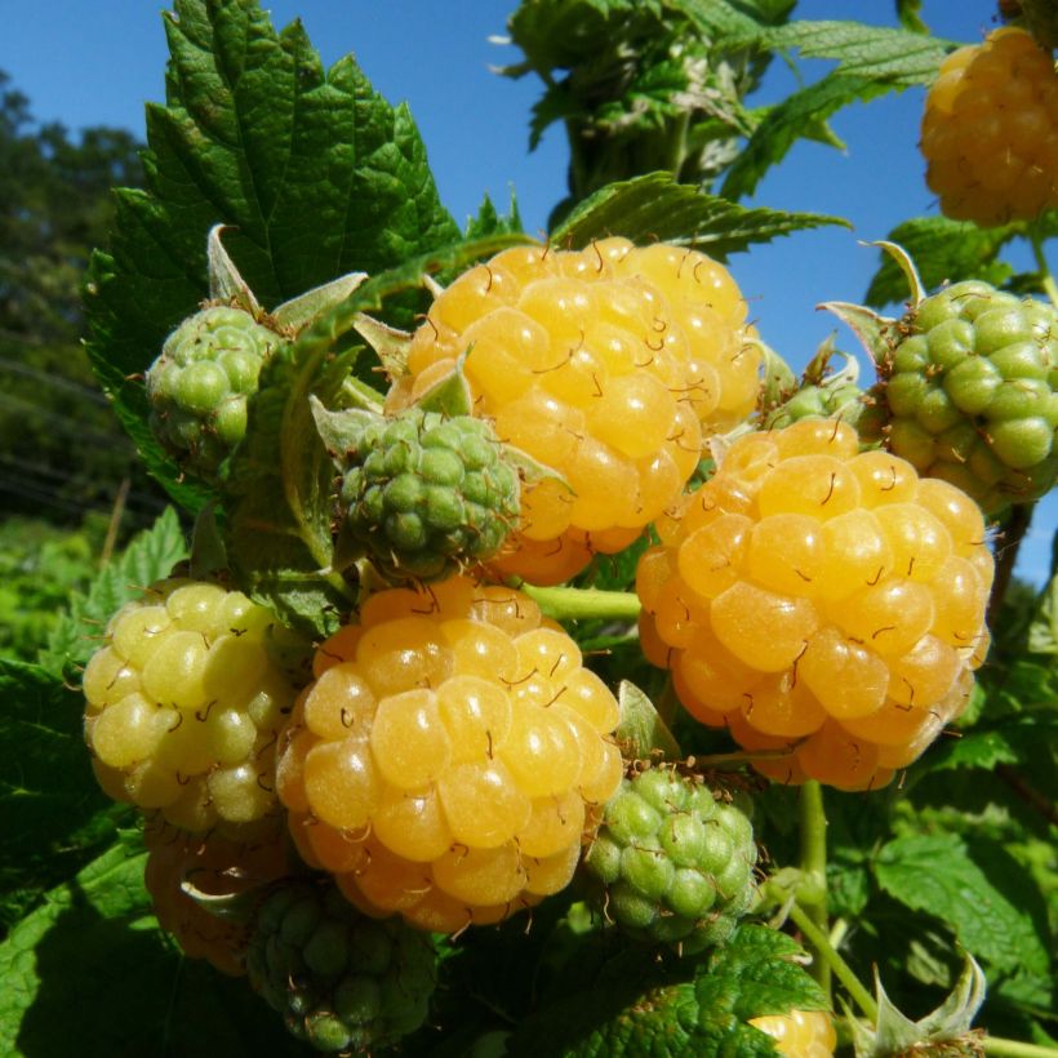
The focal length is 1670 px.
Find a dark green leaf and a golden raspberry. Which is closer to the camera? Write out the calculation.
Dark green leaf: at (678, 217), depth ≈ 11.4 cm
Golden raspberry: at (819, 603), depth ≈ 9.4 cm
Comparison: 9.4 < 11.4
Answer: golden raspberry
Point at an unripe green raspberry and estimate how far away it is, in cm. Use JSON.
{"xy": [672, 861], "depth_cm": 9.3}
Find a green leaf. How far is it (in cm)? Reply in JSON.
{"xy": [303, 462], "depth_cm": 9.0}
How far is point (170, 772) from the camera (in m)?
0.092
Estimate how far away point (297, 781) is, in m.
0.085
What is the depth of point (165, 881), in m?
0.098
